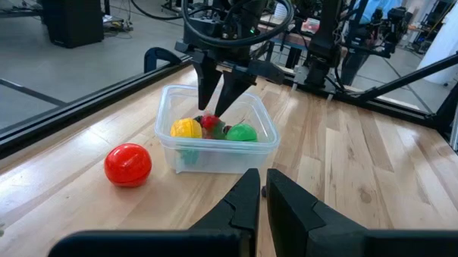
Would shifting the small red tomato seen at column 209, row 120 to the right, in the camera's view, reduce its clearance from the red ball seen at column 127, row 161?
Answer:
no
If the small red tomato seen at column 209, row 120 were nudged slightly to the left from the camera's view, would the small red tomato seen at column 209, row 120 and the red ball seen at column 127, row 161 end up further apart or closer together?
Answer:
closer together
